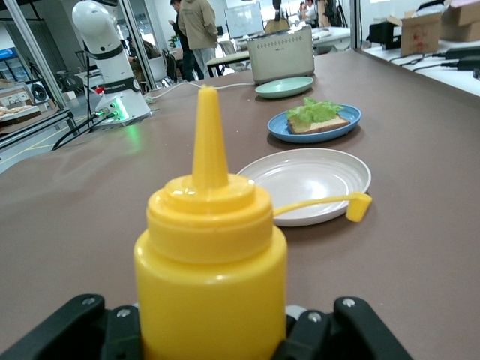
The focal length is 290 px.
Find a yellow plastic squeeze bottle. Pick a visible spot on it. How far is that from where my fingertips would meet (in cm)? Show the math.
Where the fingertips would meet: at (222, 286), depth ≈ 16.4 cm
Yellow plastic squeeze bottle: at (210, 262), depth ≈ 8.2 cm
Ahead = object depth − fingertip depth = 8.2 − 16.4 = -8.2 cm
Right of the fingertips ≈ 0.2 cm
Down from the fingertips ≈ -3.7 cm
Total distance = √(ahead² + right² + down²) = √((-8.2)² + 0.2² + (-3.7)²) = 9.0 cm
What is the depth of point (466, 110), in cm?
57.0
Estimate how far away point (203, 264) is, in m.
0.082
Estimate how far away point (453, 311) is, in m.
0.235
